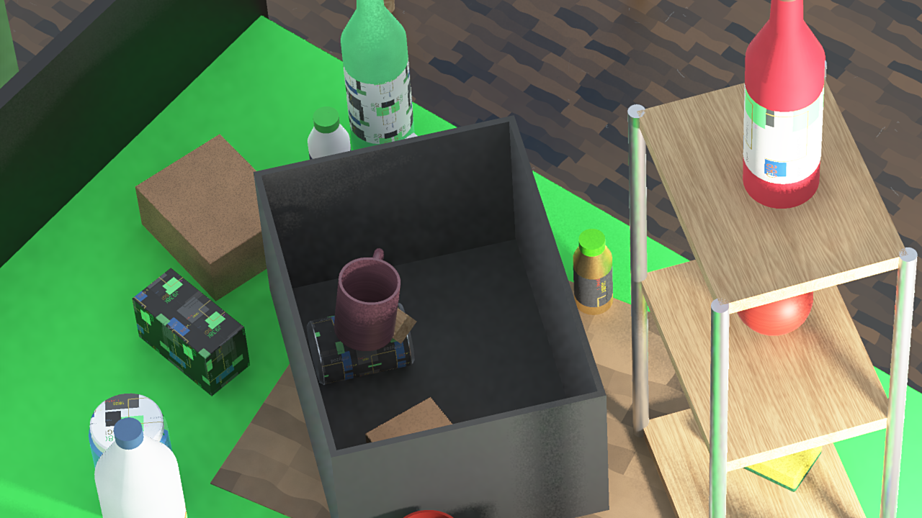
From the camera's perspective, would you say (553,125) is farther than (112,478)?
Yes

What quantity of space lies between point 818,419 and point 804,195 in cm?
29.6

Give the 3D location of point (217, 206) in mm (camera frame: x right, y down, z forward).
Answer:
(-281, -60, 4499)

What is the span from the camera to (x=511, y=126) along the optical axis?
171.66 inches

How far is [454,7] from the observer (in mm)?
5790

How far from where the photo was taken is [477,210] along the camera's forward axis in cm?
447.7

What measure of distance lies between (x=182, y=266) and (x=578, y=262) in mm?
476

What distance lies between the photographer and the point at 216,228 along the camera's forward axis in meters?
4.48

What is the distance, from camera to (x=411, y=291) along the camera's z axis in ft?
14.76

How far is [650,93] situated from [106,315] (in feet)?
4.57

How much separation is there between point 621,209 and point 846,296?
1.150 feet

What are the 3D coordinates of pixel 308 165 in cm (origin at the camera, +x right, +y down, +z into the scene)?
(-17.0, -10.4, 434.0)

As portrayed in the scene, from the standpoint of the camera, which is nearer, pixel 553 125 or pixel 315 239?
pixel 315 239

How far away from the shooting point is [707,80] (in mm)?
5683

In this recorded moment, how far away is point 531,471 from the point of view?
13.812 feet

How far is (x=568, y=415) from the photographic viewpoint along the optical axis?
13.594 ft

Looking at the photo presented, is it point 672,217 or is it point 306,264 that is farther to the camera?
point 672,217
